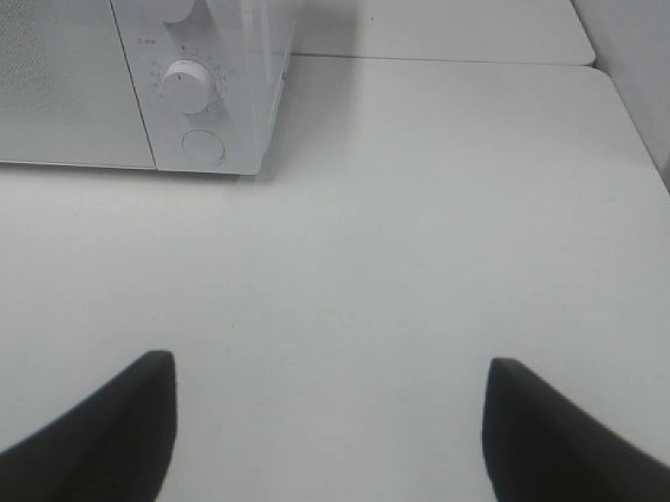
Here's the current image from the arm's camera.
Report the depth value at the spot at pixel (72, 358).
~0.410 m.

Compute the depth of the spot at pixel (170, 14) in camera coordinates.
~0.404 m.

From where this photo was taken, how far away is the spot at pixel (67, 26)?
~0.433 m.

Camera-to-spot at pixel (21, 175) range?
~0.544 m.

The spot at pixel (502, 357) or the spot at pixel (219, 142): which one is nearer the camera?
The spot at pixel (502, 357).

